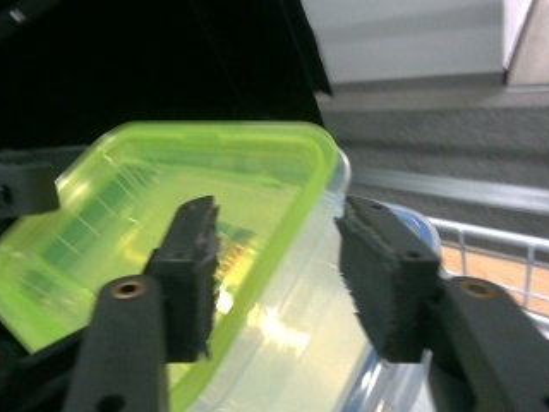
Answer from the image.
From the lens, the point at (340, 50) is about 1.8 metres away.
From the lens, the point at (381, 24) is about 1.6 metres away.
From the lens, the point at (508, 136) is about 1.3 metres away.
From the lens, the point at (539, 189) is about 1.2 metres away.
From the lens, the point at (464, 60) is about 1.5 metres away.
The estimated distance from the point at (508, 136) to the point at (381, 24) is 0.7 metres.
